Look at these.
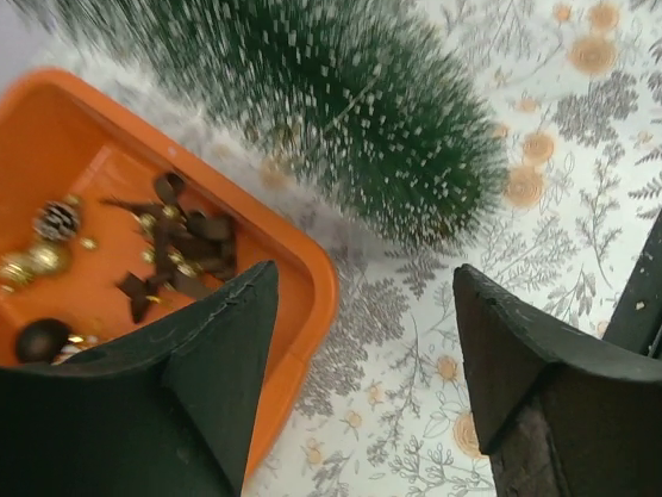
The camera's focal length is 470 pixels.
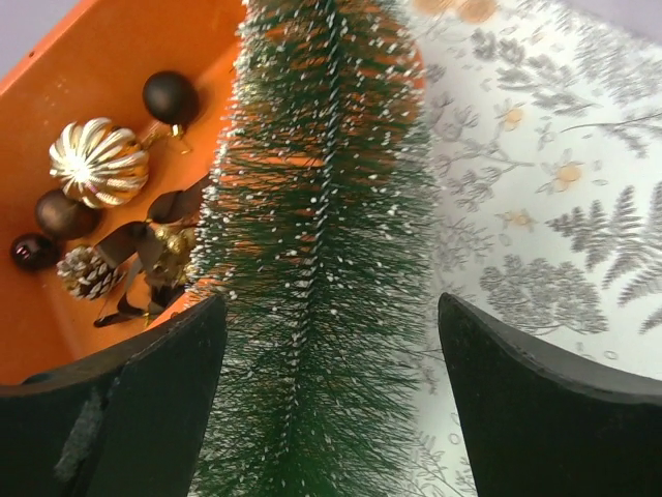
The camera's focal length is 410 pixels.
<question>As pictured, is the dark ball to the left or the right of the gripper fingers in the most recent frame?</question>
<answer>left</answer>
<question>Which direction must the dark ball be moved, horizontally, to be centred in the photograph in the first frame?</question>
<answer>right</answer>
